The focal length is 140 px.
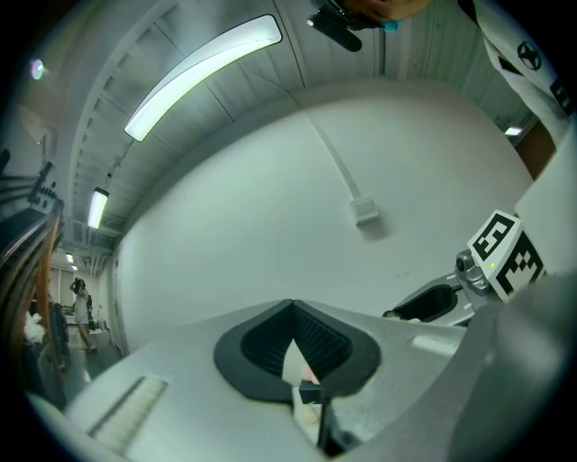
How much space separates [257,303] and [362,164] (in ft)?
2.46

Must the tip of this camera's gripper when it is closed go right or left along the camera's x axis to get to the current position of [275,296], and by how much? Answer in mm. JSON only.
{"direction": "left", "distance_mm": 66}

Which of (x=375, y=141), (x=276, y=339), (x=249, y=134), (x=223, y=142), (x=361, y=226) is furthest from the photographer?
(x=223, y=142)

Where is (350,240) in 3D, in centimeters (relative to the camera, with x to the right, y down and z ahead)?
(21.9, 2.8, 47.5)

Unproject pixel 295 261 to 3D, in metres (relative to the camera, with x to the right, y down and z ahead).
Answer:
(0.019, 0.109, 0.517)

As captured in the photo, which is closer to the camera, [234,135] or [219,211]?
[219,211]

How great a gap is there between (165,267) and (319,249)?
107.2 cm

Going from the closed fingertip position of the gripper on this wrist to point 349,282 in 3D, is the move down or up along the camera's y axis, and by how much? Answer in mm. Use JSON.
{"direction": "down", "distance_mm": 122}

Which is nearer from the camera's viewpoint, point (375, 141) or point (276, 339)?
point (276, 339)

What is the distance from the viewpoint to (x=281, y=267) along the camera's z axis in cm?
52.6

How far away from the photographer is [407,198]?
17.23 inches

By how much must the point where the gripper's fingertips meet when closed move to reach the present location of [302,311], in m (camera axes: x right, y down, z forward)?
(0.001, 0.005, -0.017)

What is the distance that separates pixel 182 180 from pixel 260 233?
1007 millimetres

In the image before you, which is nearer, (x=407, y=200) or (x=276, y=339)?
(x=276, y=339)

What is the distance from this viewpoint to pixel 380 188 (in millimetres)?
482

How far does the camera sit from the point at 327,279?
0.47 meters

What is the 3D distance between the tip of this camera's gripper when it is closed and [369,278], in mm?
424

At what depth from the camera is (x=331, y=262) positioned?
0.48 meters

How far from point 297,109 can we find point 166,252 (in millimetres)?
1399

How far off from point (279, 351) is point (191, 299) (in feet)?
2.72

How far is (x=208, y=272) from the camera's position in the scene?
0.63 m

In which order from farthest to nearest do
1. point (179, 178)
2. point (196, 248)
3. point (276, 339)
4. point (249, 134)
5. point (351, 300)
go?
1. point (179, 178)
2. point (249, 134)
3. point (196, 248)
4. point (351, 300)
5. point (276, 339)

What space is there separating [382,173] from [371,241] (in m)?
0.30

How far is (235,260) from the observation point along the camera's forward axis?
59.9cm

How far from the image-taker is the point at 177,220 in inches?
33.22

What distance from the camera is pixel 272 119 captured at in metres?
0.80

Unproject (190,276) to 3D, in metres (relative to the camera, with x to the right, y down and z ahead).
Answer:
(-0.575, 0.253, 0.667)
